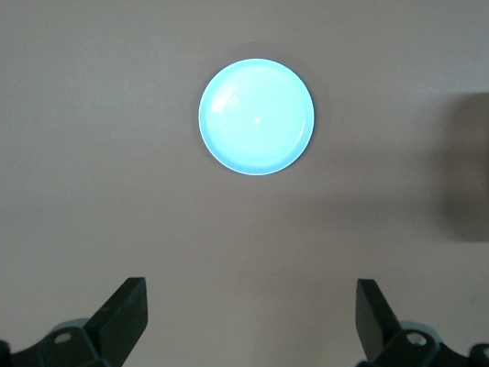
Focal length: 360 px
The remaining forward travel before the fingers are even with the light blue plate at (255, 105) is 0.43 m.
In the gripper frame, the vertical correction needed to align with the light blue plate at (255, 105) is 0.12 m up.
